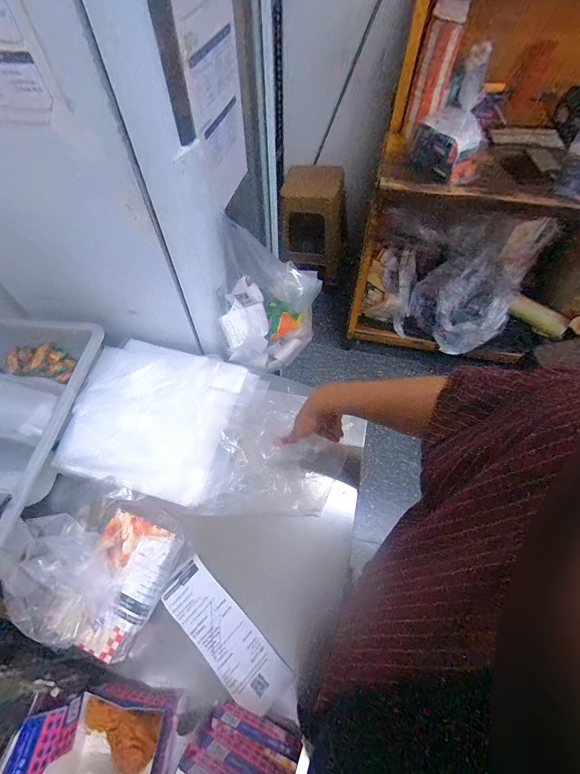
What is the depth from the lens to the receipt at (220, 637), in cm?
49.3
